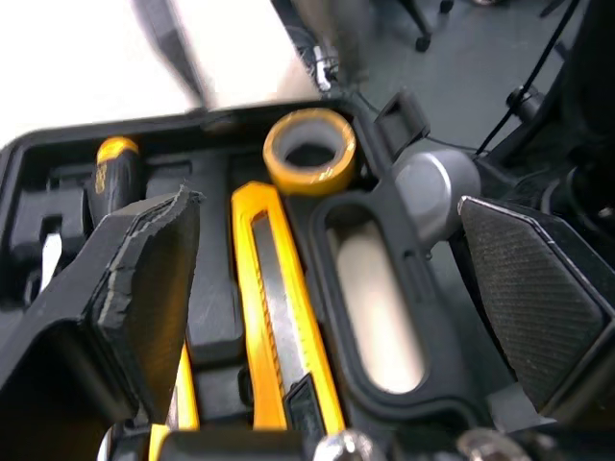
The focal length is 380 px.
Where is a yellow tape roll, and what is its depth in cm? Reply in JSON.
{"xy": [308, 127], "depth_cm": 22.8}
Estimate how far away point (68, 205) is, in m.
0.19
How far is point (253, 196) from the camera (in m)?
0.19
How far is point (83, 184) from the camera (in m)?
0.21
